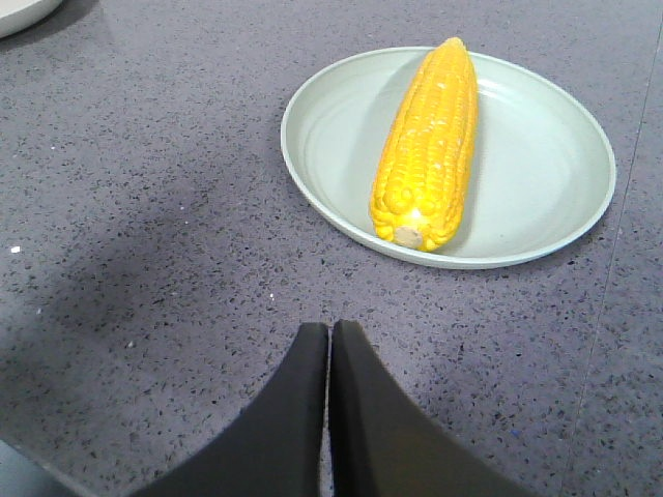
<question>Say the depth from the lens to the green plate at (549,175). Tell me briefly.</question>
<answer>About 32.0 cm from the camera.</answer>
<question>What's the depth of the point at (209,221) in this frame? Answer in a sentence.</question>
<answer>The camera is 29.1 cm from the point at (209,221).</answer>
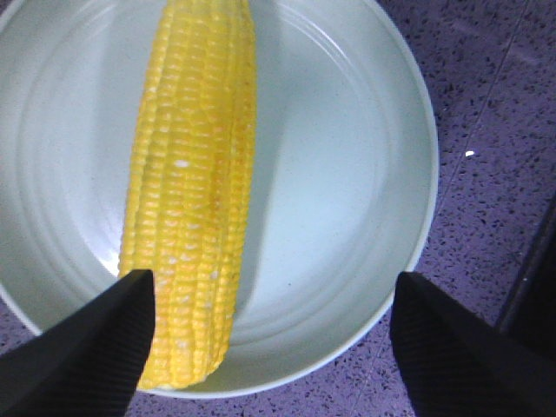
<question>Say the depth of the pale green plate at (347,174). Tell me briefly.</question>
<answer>About 20.3 cm from the camera.</answer>
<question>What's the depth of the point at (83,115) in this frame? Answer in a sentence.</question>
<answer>The camera is 19.5 cm from the point at (83,115).</answer>
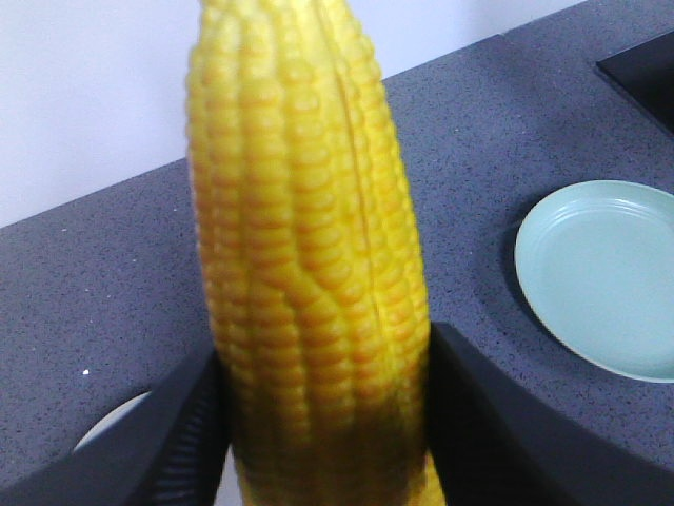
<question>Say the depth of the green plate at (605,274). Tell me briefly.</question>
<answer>About 46.3 cm from the camera.</answer>
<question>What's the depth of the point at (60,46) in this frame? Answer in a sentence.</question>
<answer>The camera is 43.5 cm from the point at (60,46).</answer>
